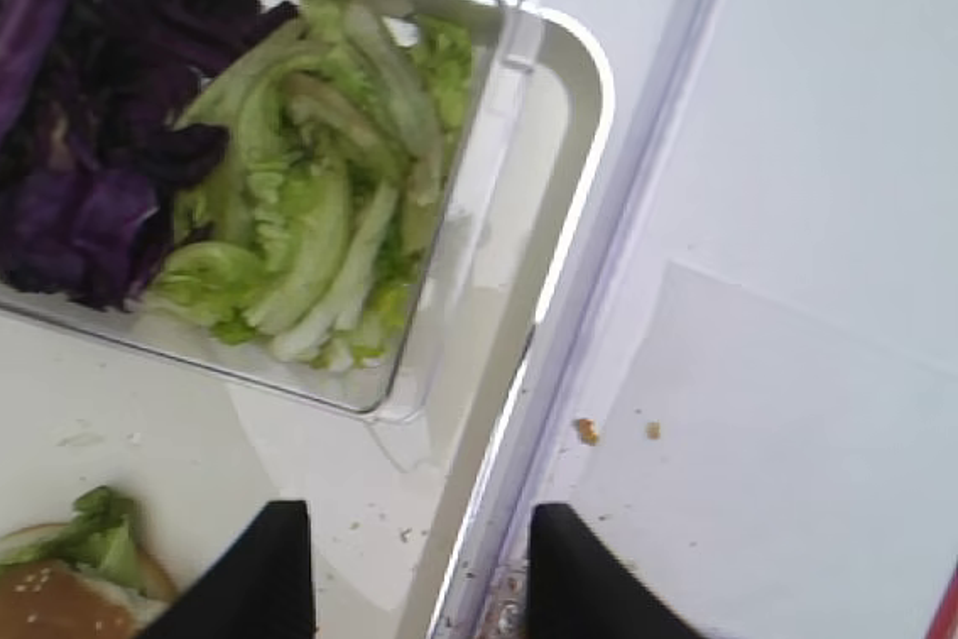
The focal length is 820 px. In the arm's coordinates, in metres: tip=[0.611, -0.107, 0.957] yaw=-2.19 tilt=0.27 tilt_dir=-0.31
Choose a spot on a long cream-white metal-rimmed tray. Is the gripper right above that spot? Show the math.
Long cream-white metal-rimmed tray: pixel (5, 416)
Where the gripper would land: (458, 369)
Gap right in the picture ≈ -0.170 m
Gap up in the picture ≈ -0.020 m
Picture right, in the arm's axes = (cos(yaw), sin(yaw)) = (cos(-2.19), sin(-2.19)) = (-0.580, -0.814)
Picture up, in the arm's axes = (-sin(yaw), cos(yaw)) = (0.814, -0.580)
Move = gap right × picture right + gap up × picture up = -0.170 × (-0.580, -0.814) + (-0.020) × (0.814, -0.580) = (0.082, 0.150) m
Goal = tip + move = (0.611, -0.107) + (0.082, 0.150) = (0.693, 0.043) m
Distance to move = √(0.082² + 0.150²) = 0.171 m
Lined up (within 0.02 m)? 0.171 ≥ 0.02, so no
